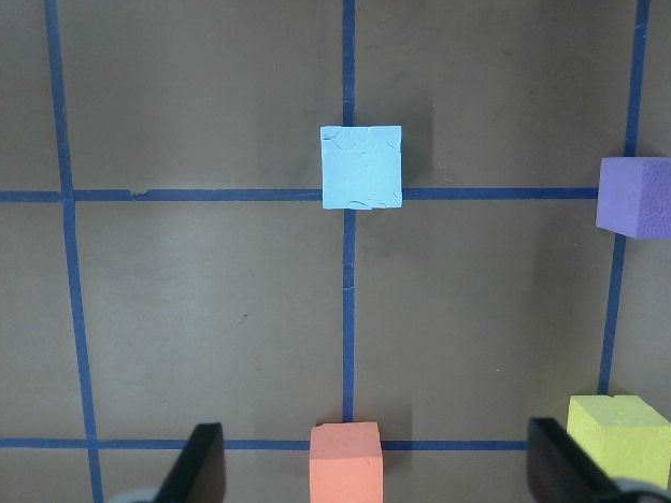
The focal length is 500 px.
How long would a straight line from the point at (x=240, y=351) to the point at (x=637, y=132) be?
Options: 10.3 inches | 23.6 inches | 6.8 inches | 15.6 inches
15.6 inches
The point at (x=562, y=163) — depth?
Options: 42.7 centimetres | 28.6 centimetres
42.7 centimetres
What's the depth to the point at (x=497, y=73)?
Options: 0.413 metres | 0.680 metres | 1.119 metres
0.413 metres
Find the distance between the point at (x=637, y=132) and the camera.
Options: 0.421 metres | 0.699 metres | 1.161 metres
0.421 metres
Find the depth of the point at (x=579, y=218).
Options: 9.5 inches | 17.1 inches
17.1 inches
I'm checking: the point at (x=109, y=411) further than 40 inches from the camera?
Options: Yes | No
No
